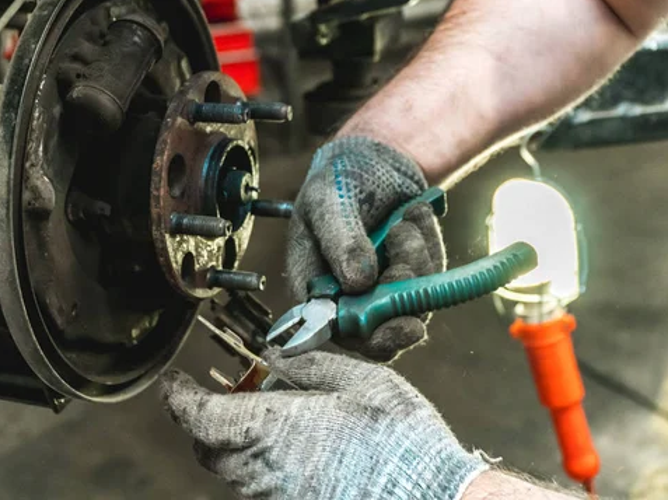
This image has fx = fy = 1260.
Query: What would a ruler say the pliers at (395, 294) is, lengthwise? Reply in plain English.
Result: The actual length of the pliers at (395, 294) is close to 6.6 inches.
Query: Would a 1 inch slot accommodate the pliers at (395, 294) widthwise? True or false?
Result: False.
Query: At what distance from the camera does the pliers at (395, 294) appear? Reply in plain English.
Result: The depth of the pliers at (395, 294) is 29.9 inches.
